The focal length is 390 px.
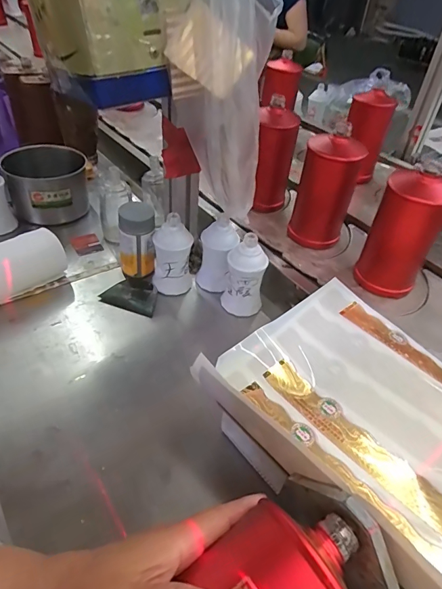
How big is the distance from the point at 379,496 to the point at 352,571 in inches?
3.25

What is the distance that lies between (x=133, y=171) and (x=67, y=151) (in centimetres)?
23.7

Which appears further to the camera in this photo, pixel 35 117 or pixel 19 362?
pixel 35 117

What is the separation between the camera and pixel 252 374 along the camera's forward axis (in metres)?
0.404

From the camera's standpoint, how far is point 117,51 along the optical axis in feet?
1.185

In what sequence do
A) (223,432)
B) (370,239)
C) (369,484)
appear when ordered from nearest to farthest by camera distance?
1. (369,484)
2. (223,432)
3. (370,239)

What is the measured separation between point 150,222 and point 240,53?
0.245 meters

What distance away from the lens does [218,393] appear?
33.7 cm

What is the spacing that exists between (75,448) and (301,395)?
238 millimetres

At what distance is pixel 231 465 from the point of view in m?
0.400

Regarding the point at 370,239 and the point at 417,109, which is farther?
the point at 417,109

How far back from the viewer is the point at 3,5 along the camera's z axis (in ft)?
5.449

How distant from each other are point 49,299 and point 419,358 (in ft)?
1.628

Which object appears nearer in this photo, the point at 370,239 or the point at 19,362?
the point at 19,362

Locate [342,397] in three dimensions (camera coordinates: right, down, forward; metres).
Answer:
(0.128, 0.110, 0.410)

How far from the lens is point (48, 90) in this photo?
79.3 centimetres

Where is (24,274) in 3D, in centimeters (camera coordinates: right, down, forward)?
(-27.9, -2.9, 54.3)

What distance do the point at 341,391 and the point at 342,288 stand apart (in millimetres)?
155

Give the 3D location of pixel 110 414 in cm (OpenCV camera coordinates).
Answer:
(-12.1, 13.2, 42.4)

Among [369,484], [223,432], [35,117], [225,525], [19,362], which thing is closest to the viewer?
[225,525]

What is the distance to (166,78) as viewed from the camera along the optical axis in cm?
40.9

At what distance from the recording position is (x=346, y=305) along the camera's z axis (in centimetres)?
50.0

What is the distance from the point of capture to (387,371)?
0.436 metres
